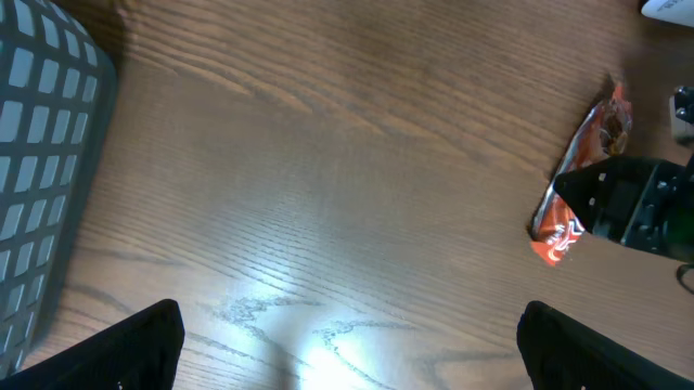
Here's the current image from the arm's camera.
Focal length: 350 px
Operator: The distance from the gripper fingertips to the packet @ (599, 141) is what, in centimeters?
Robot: 37.5 centimeters
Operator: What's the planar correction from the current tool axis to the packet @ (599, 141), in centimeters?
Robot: 25.4 centimeters to the right, then 3.4 centimeters down
